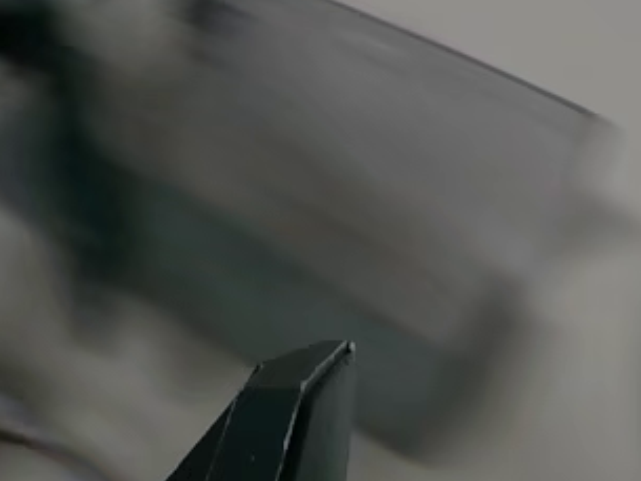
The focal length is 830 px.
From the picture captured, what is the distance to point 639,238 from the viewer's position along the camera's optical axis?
24.5 cm

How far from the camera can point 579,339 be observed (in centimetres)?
22.3

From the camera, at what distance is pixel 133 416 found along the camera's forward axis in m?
0.20

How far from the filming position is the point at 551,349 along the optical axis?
22.0 cm

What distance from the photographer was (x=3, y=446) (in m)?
0.20

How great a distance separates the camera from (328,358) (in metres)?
0.09

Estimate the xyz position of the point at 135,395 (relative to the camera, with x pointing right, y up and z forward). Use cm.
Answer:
(-4.4, -3.8, 20.4)

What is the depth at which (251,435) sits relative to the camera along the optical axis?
75mm

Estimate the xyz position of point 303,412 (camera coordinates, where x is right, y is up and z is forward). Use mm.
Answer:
(-1, -16, 77)

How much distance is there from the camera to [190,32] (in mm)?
269

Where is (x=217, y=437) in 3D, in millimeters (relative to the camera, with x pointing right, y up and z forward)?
(-9, -18, 75)

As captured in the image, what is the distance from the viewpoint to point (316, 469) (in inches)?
3.06
